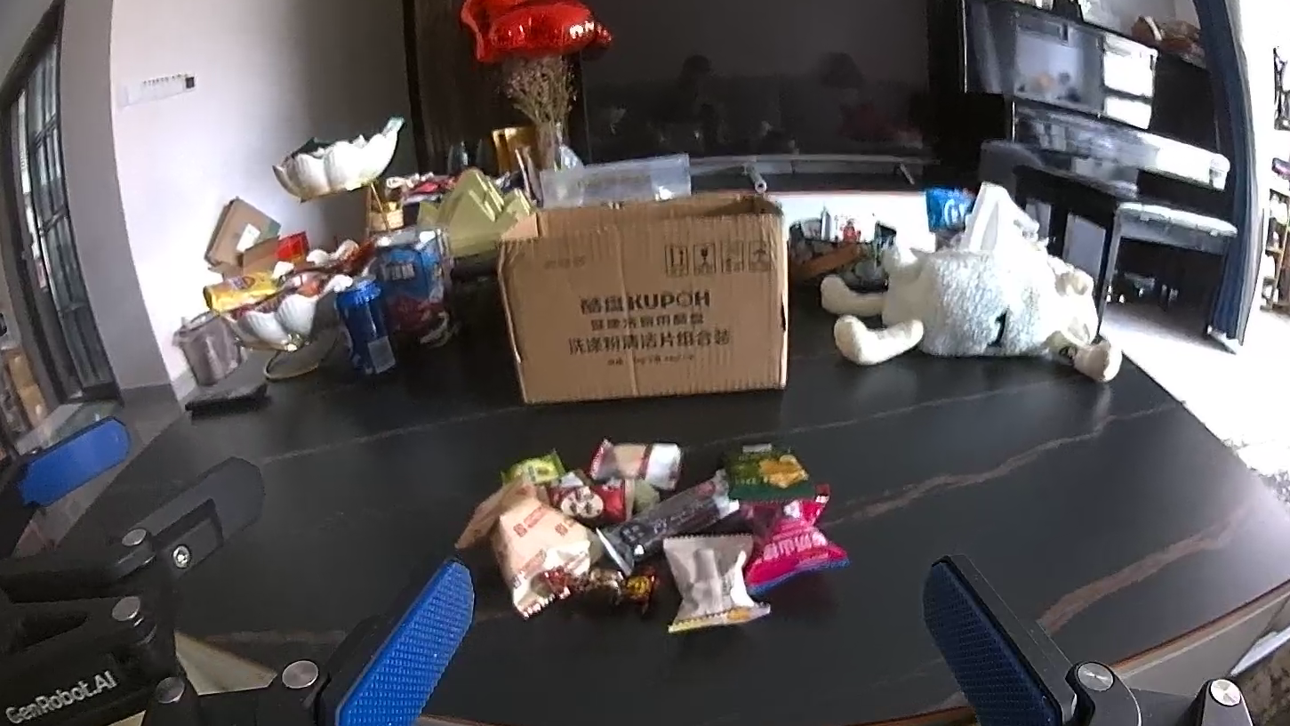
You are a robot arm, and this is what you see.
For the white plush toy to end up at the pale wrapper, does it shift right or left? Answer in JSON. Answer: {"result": "left"}
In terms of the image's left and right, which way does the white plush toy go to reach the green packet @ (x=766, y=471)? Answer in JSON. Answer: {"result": "left"}
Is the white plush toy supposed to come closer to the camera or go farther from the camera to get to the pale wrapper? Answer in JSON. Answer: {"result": "closer"}
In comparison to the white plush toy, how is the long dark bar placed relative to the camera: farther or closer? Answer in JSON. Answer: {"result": "closer"}
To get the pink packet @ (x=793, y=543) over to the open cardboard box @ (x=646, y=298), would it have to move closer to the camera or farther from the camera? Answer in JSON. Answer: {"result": "farther"}
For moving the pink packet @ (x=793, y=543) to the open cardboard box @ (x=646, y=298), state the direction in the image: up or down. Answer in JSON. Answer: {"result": "up"}
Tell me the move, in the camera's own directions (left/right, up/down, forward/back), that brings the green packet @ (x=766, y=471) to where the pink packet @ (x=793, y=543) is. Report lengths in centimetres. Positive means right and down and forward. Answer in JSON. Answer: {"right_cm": 1.0, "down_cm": 3.3, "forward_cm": -4.6}
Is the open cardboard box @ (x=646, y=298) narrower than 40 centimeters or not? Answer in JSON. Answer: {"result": true}
